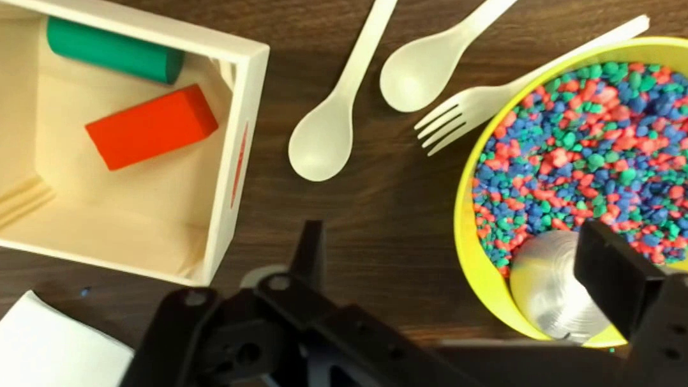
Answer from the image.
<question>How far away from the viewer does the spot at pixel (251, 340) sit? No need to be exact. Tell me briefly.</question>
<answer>The spot at pixel (251, 340) appears at a camera distance of 11cm.</answer>
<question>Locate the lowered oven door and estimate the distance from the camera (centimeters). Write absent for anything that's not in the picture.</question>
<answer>absent</answer>
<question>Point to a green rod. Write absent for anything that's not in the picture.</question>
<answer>(112, 50)</answer>
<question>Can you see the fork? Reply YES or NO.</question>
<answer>YES.</answer>
